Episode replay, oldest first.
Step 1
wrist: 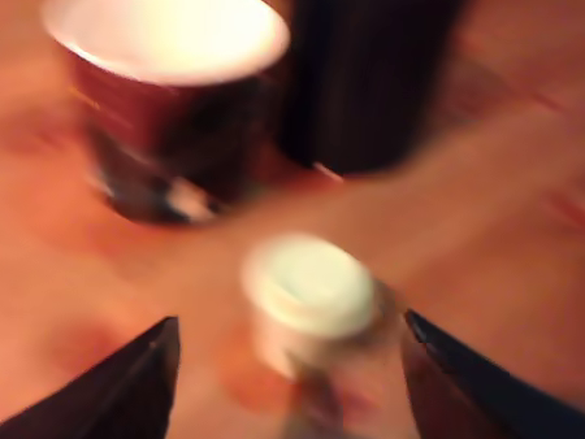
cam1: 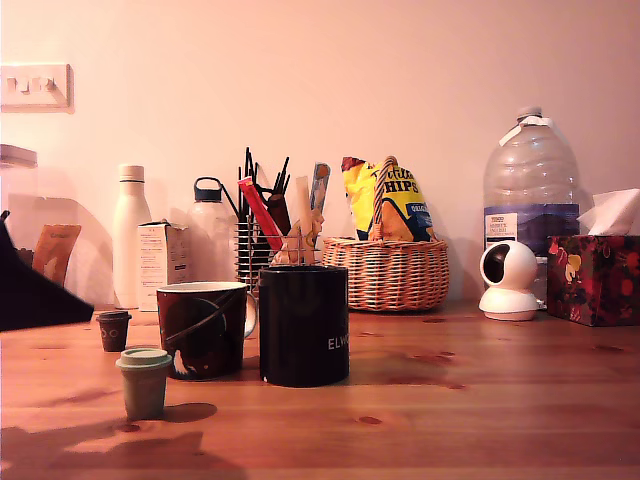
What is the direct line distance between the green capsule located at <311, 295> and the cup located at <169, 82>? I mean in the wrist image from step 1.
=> Approximately 8.2 centimetres.
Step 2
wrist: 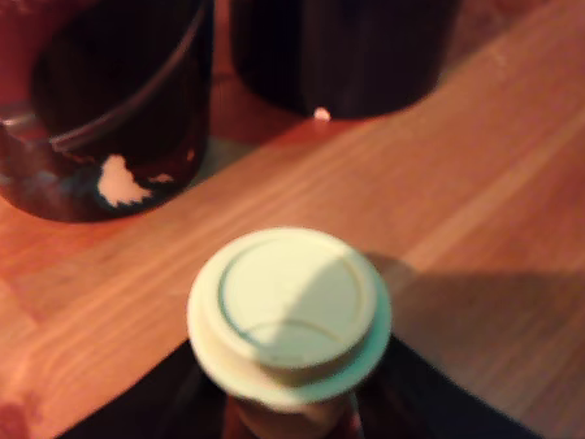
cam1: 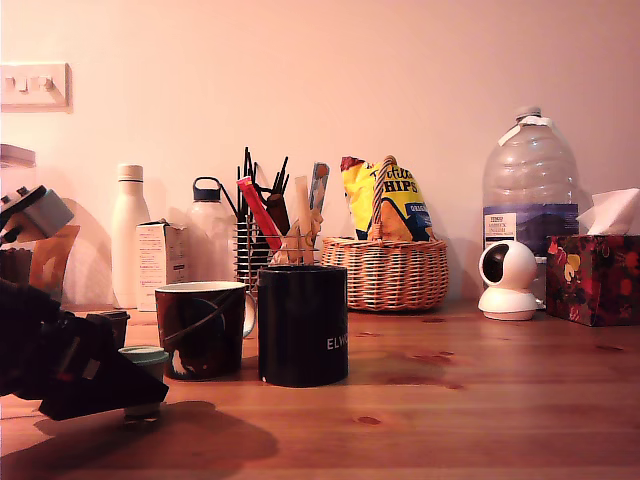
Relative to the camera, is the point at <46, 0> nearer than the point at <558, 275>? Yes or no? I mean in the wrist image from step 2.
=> Yes.
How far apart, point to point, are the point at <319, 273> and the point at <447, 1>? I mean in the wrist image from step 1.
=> Approximately 12.2 centimetres.
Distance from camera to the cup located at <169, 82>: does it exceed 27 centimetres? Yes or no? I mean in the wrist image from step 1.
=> No.
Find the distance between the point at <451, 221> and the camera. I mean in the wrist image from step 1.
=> Approximately 27.4 centimetres.
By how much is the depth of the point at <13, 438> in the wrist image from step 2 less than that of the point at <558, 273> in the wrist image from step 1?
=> 13.0 centimetres.
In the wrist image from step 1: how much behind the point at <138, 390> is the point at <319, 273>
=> Approximately 7.9 centimetres.
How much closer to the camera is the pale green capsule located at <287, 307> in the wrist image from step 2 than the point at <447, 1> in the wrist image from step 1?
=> 13.5 centimetres.
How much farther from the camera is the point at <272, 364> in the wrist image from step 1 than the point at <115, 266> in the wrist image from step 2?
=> 4.8 centimetres.
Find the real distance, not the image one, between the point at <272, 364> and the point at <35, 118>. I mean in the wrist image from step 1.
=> Approximately 17.9 centimetres.
